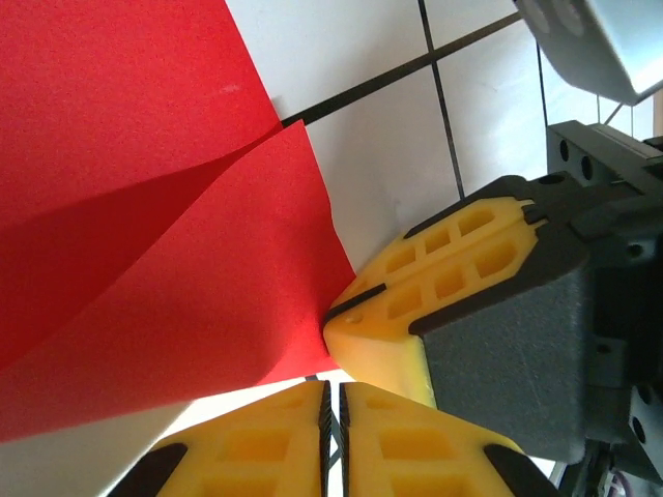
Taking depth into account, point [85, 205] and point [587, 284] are 4 inches apart.
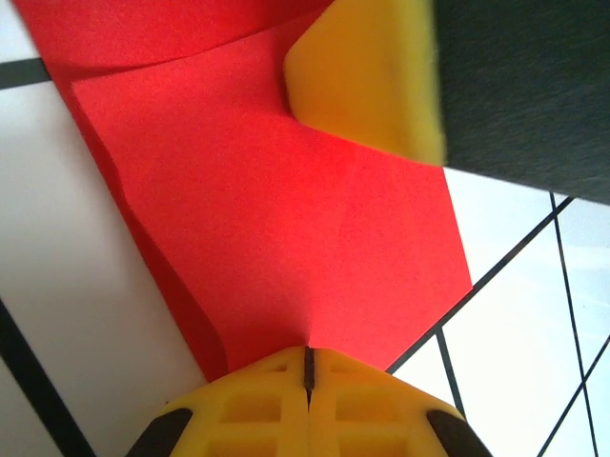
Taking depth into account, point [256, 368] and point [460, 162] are 2 inches apart.
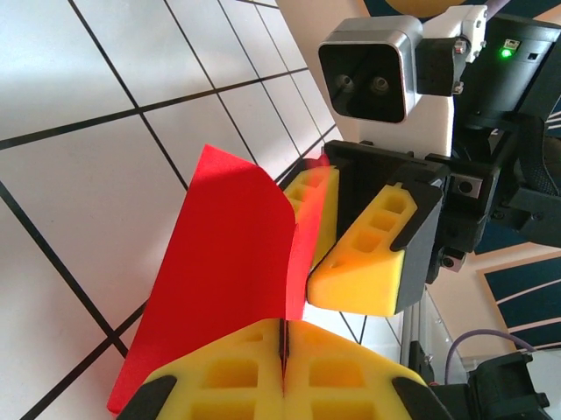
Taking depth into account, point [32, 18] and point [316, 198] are 7 inches apart.
